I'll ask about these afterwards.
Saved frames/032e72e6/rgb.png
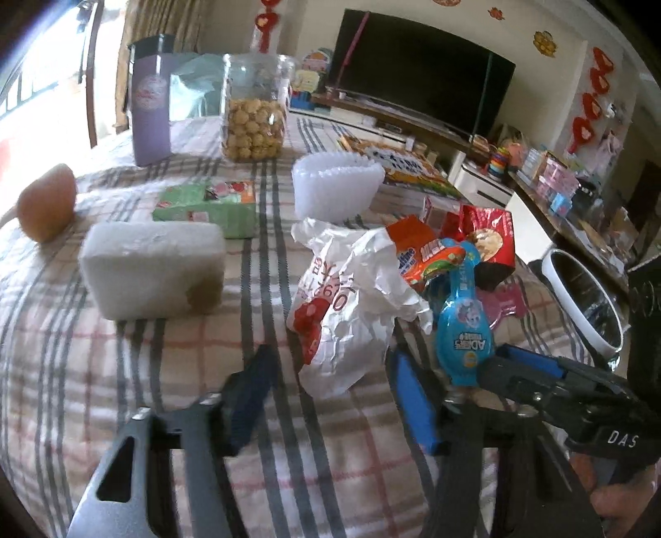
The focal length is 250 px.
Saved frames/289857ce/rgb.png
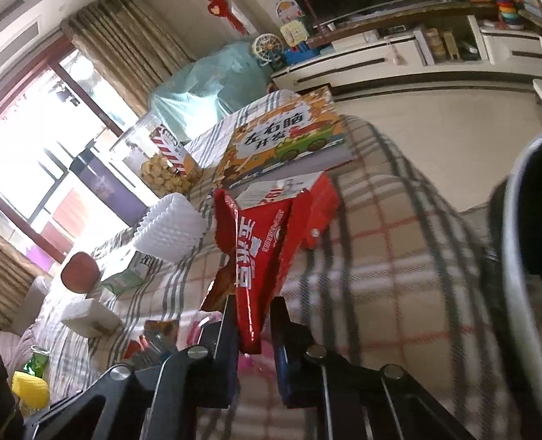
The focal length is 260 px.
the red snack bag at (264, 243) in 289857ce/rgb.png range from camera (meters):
0.123
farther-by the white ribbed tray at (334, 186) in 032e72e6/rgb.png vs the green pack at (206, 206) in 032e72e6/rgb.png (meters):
0.028
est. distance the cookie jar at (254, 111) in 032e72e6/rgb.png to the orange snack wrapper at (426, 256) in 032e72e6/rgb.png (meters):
0.287
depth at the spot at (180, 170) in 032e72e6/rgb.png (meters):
0.280
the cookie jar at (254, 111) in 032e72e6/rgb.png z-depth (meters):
0.270
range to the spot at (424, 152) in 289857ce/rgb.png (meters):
0.930
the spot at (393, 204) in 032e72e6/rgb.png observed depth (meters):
0.282
